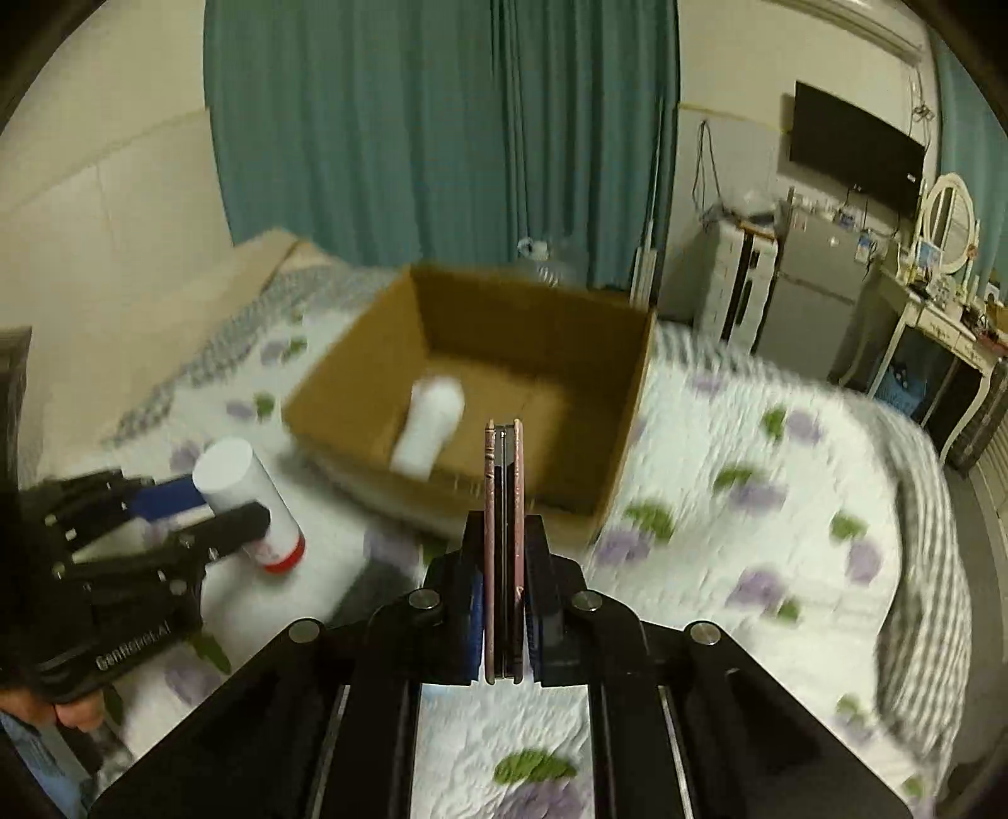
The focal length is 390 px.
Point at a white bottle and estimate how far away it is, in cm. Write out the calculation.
Location: (429, 429)
Edge pixels: (406, 419), (453, 434)
Apparent span = √((453 − 406)² + (434 − 419)²) = 49 px
True span ≈ 4.1 cm
Depth = focal length × true span ÷ apparent span = 390 × 4.1 ÷ 49 = 32.6 cm
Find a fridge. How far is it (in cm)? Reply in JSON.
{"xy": [813, 290], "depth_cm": 114.4}
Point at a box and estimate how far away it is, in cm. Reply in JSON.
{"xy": [605, 435], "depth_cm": 33.6}
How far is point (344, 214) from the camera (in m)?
1.15
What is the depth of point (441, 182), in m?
1.49
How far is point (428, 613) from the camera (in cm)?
7.1
